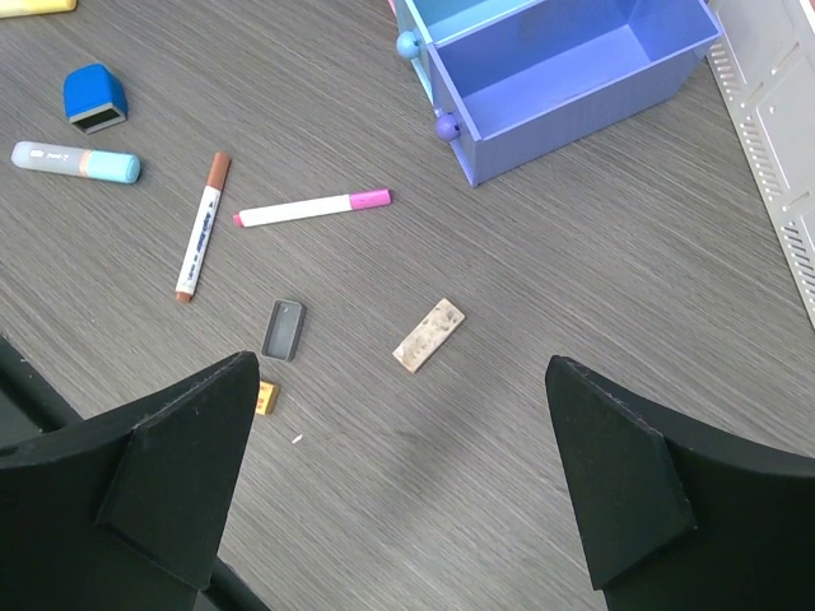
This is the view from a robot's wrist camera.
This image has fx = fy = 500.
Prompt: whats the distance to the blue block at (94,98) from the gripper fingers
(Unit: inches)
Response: 16.3 in

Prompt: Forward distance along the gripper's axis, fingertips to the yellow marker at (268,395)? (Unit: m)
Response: 0.094 m

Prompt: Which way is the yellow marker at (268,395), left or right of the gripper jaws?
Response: left

